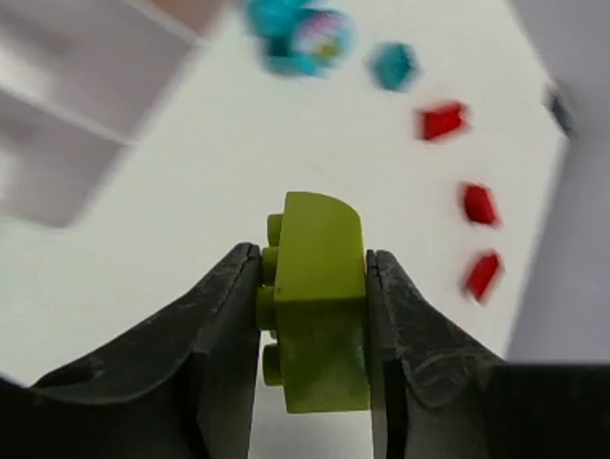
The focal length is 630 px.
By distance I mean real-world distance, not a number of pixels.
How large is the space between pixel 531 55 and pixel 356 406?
77.2cm

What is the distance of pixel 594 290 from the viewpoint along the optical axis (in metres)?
0.932

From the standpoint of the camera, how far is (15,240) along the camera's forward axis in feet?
1.151

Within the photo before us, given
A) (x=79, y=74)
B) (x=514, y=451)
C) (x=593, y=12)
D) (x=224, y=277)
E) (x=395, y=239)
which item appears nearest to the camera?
(x=514, y=451)

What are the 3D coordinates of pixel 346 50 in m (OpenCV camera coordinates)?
(0.036, -0.151, 0.525)

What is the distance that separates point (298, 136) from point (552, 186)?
596 mm

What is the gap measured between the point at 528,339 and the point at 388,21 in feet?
1.975

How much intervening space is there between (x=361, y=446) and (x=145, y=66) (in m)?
0.496

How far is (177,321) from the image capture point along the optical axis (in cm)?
9.9

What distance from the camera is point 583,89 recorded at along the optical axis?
874 mm

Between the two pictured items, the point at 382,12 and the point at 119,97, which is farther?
the point at 382,12

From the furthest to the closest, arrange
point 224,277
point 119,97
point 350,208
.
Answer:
point 119,97
point 350,208
point 224,277

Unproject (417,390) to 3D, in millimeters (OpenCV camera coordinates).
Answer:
(12, 17, 68)

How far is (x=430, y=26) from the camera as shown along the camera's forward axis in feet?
2.012

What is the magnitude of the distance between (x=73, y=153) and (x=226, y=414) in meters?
0.238

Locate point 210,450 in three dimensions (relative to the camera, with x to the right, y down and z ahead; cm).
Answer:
(-1.2, 2.8, 8.4)

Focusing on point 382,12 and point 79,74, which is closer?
point 79,74

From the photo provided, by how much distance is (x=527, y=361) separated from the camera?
95.6 centimetres

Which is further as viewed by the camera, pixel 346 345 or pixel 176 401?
pixel 346 345

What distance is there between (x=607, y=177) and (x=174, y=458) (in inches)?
40.75

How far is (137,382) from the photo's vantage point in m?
0.074

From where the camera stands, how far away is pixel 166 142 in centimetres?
41.0

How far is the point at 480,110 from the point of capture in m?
0.726
